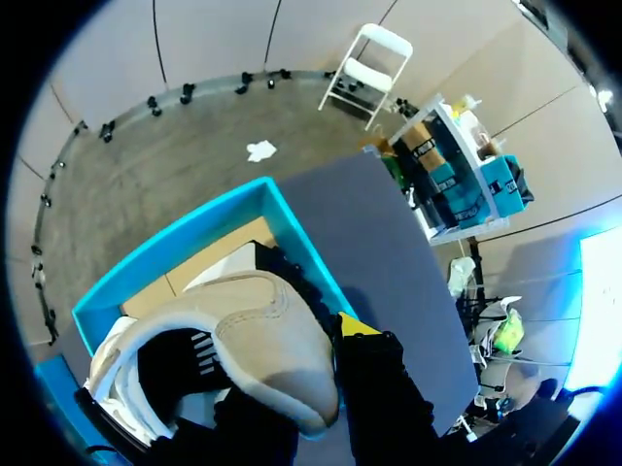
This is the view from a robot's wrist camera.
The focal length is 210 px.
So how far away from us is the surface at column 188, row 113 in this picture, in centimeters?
107.3
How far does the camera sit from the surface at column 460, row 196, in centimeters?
102.5
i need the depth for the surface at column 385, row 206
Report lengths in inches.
17.8
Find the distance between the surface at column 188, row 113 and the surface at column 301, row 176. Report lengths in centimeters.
145.8
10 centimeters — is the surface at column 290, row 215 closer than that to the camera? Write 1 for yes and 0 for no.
0
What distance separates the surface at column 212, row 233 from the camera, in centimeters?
27.5
